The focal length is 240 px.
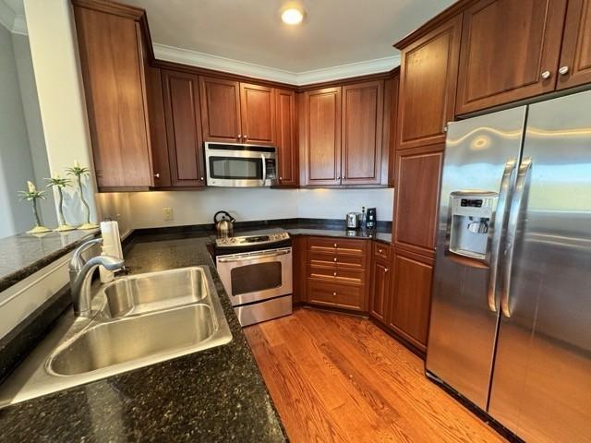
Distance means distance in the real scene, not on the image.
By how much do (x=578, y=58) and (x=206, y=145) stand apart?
237 cm

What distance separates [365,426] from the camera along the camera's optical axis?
4.61 ft

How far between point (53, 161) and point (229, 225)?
4.53ft

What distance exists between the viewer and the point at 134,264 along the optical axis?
60.4 inches

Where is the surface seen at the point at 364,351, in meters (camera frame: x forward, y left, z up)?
(2.02, -0.57, -1.08)

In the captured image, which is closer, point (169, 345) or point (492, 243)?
point (169, 345)

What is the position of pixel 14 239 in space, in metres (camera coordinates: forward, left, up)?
(1.10, 1.27, -0.08)

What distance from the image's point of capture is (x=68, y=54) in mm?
1363

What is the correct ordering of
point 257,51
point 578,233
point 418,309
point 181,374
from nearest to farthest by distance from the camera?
1. point 181,374
2. point 578,233
3. point 418,309
4. point 257,51

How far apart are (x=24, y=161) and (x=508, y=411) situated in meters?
3.63

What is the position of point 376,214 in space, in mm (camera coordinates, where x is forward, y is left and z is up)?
(2834, -938, 80)

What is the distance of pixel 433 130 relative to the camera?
5.31 ft

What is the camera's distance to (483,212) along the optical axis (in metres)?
1.30

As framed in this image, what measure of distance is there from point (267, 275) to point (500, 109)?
211 centimetres

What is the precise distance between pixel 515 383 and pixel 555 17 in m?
1.73

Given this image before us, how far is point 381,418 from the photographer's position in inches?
57.1

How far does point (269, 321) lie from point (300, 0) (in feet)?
8.73

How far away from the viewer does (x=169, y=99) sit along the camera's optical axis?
7.09 feet

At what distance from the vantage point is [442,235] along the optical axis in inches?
59.7

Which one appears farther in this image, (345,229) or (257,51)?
(345,229)

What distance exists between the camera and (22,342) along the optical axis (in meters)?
0.68

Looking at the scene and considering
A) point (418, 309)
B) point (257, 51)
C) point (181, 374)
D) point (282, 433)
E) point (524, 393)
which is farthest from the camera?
point (257, 51)

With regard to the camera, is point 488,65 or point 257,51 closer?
point 488,65
